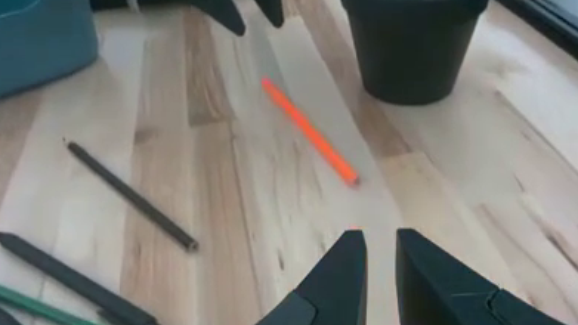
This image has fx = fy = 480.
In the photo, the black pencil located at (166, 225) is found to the left of the gripper.
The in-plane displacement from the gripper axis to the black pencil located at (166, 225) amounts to 12 cm left and 9 cm down.
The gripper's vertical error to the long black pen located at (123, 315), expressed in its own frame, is 11 cm down.
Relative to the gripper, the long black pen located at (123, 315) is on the left.
